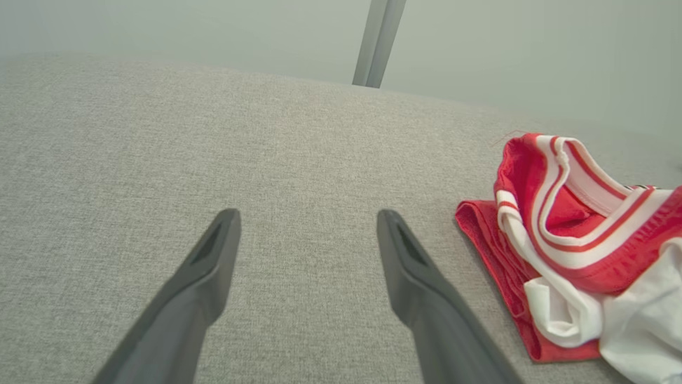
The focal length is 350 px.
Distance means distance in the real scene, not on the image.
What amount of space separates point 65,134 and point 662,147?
73.6 cm

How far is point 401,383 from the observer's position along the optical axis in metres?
0.17

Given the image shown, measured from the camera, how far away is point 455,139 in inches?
14.35

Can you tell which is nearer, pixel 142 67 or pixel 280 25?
pixel 142 67

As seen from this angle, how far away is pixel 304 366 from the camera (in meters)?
0.16

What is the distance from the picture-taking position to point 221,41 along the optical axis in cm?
68.6

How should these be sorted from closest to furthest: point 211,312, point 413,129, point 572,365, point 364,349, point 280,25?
point 211,312 < point 364,349 < point 572,365 < point 413,129 < point 280,25

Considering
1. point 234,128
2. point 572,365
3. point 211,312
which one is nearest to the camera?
point 211,312

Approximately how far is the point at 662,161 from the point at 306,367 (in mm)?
540

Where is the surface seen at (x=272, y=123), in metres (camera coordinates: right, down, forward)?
(-0.063, -0.063, 0.310)

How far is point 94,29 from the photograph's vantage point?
63.1cm

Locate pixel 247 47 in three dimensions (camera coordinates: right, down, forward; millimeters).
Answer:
(-195, -303, 700)

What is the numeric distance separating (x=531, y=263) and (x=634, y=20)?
34.28 inches

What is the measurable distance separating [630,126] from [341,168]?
3.253ft

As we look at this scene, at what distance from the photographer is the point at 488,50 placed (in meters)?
0.78

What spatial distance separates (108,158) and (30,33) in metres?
0.68

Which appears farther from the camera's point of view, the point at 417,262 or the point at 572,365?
the point at 572,365

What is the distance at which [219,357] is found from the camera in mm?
152

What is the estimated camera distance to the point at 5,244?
0.16 meters

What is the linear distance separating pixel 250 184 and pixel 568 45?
84.3cm

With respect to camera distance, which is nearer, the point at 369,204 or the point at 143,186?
the point at 143,186

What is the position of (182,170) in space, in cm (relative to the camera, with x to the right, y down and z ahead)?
(-11.4, -1.6, 23.4)

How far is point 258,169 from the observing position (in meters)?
0.25
